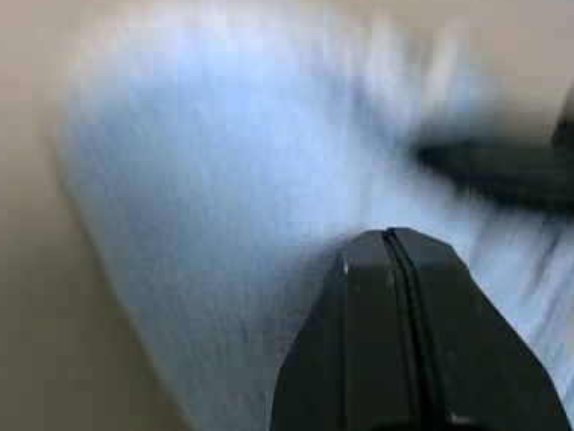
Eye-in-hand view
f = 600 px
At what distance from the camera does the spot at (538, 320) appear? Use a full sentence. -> The spot at (538, 320) lies at roughly 13.8cm from the camera.
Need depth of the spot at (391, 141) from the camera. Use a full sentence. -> The estimated depth of the spot at (391, 141) from the camera is 14.4cm.
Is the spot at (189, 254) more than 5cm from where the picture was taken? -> Yes
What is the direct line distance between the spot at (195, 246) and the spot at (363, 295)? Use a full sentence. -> The real-world distance between the spot at (195, 246) and the spot at (363, 295) is approximately 4.1cm.
